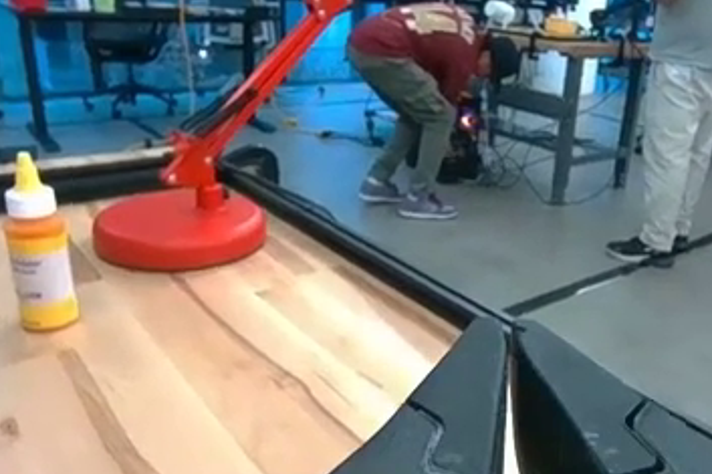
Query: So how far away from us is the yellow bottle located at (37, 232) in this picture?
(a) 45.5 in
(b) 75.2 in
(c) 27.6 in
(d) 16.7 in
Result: (d) 16.7 in
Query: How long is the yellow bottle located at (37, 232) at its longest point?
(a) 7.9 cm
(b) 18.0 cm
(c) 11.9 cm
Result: (c) 11.9 cm
